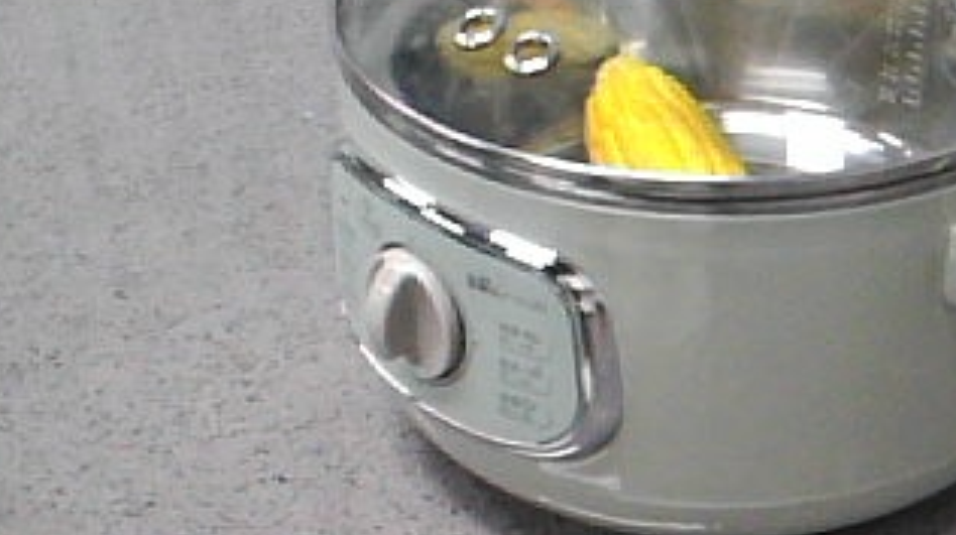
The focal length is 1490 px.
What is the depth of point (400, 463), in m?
0.505
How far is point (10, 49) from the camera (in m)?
0.742
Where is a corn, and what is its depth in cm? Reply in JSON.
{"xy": [658, 125], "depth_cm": 49.3}
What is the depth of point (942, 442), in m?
0.442
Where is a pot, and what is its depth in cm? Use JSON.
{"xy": [772, 343], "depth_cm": 39.7}
